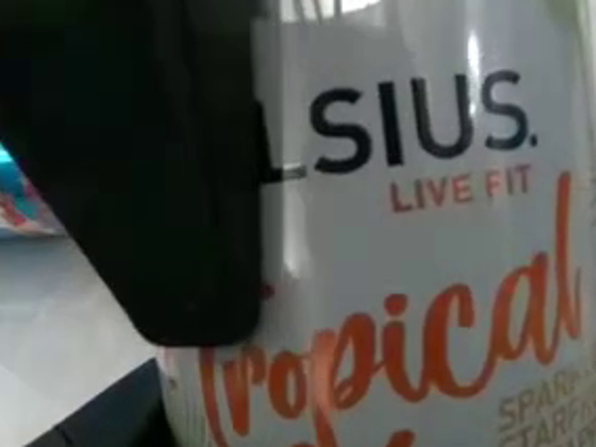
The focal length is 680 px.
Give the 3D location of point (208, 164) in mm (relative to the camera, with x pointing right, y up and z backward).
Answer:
(-7, 5, -57)

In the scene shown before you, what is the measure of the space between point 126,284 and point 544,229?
39 mm

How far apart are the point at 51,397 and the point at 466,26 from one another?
0.20m

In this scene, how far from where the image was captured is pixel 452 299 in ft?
0.20

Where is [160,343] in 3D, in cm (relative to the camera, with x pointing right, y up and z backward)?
(-1.3, -1.2, -6.5)

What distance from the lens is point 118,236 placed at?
0.06 m

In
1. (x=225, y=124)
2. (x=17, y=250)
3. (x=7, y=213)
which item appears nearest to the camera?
(x=225, y=124)

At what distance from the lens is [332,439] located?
0.06 meters

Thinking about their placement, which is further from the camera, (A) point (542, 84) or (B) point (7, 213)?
(B) point (7, 213)

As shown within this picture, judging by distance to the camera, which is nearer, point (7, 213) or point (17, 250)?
point (7, 213)

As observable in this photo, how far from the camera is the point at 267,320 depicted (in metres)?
0.06

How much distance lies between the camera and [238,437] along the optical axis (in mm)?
65

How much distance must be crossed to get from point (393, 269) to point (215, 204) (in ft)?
0.05

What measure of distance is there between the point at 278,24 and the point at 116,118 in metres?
0.02

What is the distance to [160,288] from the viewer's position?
0.06 m

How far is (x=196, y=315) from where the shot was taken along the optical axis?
0.205 ft

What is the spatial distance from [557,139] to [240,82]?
3.0 cm

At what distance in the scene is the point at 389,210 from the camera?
0.06 m

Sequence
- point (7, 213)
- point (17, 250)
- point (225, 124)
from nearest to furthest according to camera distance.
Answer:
point (225, 124)
point (7, 213)
point (17, 250)

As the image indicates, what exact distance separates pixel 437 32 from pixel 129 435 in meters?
0.05

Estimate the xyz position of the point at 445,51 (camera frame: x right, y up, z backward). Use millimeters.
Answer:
(13, 15, -58)

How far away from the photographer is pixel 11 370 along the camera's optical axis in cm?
23.2

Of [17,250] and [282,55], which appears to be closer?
[282,55]
